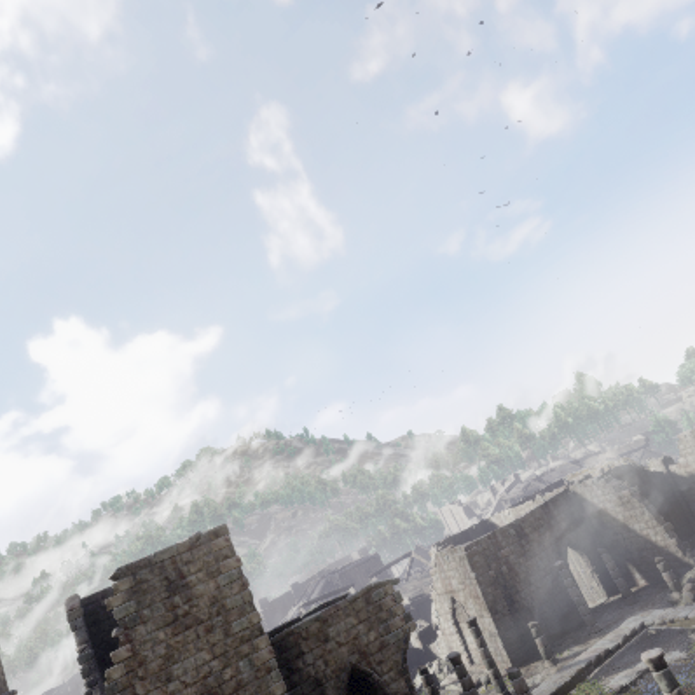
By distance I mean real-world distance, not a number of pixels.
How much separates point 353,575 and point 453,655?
138ft

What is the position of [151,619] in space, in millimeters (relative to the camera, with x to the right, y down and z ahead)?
(-6730, 9466, 19261)

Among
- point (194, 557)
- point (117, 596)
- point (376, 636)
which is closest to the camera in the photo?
point (117, 596)

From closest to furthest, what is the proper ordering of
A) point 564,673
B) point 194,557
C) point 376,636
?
1. point 194,557
2. point 376,636
3. point 564,673

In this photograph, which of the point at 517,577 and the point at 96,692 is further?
the point at 517,577

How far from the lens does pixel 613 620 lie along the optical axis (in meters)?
30.6

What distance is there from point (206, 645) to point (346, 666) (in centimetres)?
568

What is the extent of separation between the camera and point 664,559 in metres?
29.5

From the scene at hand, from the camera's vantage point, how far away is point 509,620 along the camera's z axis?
31233 mm

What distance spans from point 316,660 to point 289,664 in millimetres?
1094

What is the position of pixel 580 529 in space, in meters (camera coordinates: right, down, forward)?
(15.50, 12.27, 36.31)

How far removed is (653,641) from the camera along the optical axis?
26.1 m

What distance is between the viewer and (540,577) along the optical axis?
110 feet

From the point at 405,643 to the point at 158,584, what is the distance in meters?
10.2

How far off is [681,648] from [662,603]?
19.9ft

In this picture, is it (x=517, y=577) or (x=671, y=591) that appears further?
(x=517, y=577)

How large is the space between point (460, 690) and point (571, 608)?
8.46 meters

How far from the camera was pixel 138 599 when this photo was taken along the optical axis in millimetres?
19412

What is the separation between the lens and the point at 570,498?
3726 centimetres

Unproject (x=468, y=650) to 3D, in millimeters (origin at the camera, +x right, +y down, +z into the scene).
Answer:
(7664, 19143, 34378)

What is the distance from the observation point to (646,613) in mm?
28314

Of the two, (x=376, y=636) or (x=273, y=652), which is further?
(x=376, y=636)

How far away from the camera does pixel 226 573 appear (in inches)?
810
